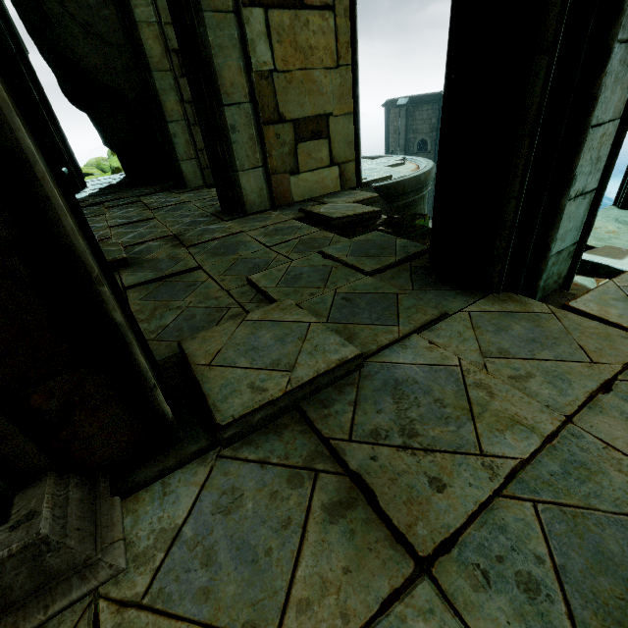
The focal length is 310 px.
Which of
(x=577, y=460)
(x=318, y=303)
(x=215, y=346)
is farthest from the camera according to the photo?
(x=318, y=303)

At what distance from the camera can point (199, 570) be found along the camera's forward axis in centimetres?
104

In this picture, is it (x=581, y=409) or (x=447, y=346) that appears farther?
(x=447, y=346)

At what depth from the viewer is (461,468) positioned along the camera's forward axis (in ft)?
3.95

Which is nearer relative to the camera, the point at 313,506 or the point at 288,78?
the point at 313,506

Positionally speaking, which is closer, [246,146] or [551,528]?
[551,528]

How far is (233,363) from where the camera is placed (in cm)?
169

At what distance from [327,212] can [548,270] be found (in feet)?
10.4

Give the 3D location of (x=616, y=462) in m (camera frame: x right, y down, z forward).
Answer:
(1.14, 0.56, 1.19)

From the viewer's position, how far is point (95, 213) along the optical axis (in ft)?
22.3

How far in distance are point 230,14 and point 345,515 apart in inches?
218

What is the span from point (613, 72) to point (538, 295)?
125 centimetres

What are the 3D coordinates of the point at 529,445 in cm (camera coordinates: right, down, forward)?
(86, 52, 125)

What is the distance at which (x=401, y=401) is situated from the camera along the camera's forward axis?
1505 mm

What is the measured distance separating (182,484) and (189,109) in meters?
8.98

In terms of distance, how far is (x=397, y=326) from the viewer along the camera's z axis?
1.98m

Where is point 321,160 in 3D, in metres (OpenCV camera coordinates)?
(0.13, -2.73, 5.59)

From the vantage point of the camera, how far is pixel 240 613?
94 centimetres

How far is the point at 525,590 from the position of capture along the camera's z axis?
0.91 metres

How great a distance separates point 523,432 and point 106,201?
9.54 meters

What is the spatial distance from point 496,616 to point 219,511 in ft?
3.04

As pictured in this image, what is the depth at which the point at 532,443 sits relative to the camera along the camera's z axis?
4.13ft

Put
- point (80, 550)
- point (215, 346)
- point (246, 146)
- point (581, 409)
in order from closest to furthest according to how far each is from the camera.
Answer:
point (80, 550)
point (581, 409)
point (215, 346)
point (246, 146)
